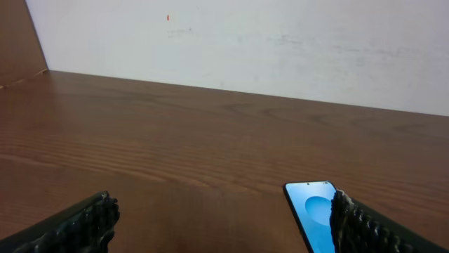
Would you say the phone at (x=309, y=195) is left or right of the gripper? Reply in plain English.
Relative to the gripper, the phone at (x=309, y=195) is on the right.
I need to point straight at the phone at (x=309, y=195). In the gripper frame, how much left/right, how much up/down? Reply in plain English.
The in-plane displacement from the gripper axis to the phone at (x=309, y=195) amounts to 11 cm right and 15 cm down.
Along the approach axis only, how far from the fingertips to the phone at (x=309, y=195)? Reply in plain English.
The fingertips would come level with the phone at (x=309, y=195) after a forward move of 17 cm.
